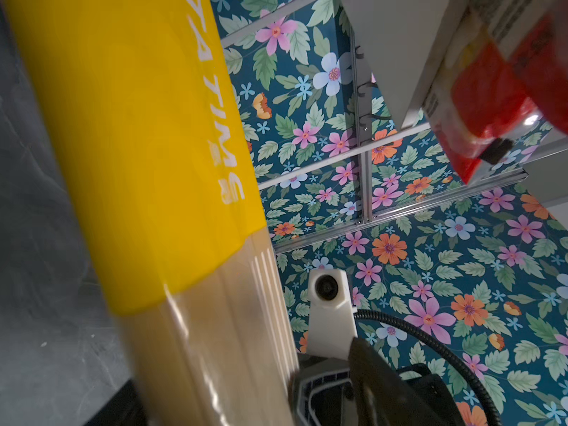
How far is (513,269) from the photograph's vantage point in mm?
782

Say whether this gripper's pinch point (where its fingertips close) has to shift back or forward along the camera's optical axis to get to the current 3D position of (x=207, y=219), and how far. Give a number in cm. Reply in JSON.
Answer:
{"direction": "back", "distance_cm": 2.2}

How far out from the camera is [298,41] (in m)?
0.461

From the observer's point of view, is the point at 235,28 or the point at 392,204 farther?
the point at 392,204

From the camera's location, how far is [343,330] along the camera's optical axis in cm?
21.0

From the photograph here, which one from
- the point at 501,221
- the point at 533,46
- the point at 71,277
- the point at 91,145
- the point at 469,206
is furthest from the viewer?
the point at 469,206

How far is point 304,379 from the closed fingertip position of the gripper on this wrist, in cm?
5.3

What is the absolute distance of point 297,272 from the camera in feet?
3.259

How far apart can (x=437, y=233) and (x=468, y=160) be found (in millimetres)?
847

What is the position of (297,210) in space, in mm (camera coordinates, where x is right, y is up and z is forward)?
(46, 8, 882)

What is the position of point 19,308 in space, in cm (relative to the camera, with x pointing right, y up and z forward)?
(-20.2, -6.8, 16.7)

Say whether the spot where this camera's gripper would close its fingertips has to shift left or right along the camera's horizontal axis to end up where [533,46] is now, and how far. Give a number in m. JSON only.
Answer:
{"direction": "right", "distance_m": 0.109}

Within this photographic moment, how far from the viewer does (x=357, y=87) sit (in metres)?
0.512

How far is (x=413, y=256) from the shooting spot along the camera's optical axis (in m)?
0.887

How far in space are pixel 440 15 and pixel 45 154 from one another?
1.083 ft

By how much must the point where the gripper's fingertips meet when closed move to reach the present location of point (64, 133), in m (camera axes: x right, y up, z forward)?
(-0.043, 0.069, -0.042)

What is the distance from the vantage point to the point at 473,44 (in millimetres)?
136

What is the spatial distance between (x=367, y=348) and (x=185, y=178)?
8.1 cm

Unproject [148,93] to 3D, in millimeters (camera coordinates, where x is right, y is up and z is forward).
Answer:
(-35, 29, 60)

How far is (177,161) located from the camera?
6.4 cm

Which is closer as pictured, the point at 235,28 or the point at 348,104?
the point at 235,28

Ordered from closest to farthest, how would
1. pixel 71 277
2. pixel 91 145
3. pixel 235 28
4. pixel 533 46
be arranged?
pixel 91 145, pixel 533 46, pixel 71 277, pixel 235 28

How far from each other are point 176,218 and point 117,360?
0.259 meters

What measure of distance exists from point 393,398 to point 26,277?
0.858ft

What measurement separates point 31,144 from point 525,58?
35.3 cm

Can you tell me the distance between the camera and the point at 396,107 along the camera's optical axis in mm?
225

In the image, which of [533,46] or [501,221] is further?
[501,221]
